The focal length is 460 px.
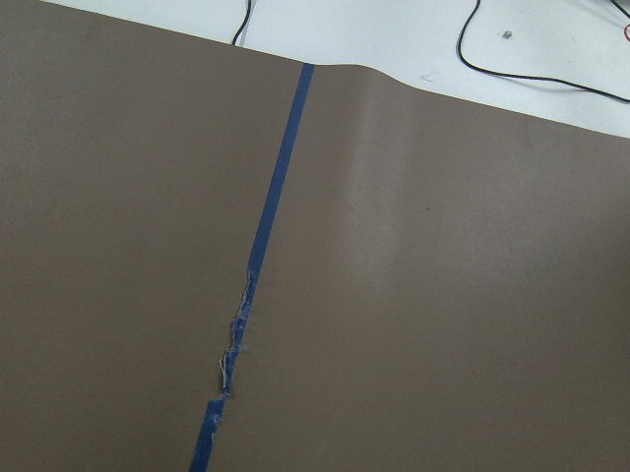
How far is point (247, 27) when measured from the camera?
550mm

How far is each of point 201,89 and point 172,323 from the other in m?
0.196

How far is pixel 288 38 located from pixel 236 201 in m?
0.294

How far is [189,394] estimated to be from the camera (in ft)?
0.959

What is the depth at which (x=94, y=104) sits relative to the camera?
0.367 meters

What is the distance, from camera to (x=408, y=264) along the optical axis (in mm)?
342

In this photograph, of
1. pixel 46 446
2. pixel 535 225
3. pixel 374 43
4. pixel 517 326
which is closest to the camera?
pixel 46 446

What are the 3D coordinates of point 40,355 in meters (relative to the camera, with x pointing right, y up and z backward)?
(-0.176, -0.075, -0.292)

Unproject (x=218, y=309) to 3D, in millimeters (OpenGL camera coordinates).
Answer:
(-67, -49, -315)

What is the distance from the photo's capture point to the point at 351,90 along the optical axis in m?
0.397

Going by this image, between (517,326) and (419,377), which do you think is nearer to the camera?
(419,377)

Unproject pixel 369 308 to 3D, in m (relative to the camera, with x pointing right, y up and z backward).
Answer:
(0.039, -0.050, -0.326)

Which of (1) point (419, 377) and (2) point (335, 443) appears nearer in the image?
(2) point (335, 443)

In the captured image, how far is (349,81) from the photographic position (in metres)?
0.401

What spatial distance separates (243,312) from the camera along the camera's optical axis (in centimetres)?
31.6

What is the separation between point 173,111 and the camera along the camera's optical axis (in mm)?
372

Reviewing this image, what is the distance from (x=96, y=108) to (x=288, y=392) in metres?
0.267

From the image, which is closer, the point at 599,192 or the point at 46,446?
the point at 46,446

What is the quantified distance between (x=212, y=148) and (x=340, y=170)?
10.3cm

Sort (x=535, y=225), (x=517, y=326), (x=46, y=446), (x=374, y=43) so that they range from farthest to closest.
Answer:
(x=374, y=43) → (x=535, y=225) → (x=517, y=326) → (x=46, y=446)

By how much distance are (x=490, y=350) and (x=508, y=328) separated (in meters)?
0.022

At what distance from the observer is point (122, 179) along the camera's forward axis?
34.5 centimetres

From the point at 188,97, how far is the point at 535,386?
344mm
